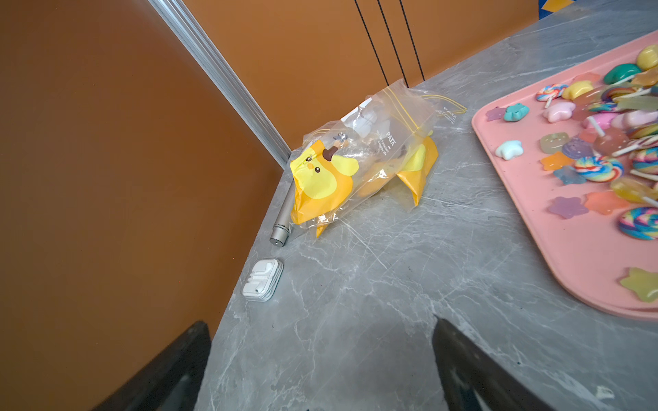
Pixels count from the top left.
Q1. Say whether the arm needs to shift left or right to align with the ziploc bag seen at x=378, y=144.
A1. Right.

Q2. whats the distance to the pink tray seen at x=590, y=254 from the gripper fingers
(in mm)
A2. 207 mm.

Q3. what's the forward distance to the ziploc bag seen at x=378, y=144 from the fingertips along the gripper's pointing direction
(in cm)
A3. 21.4 cm.

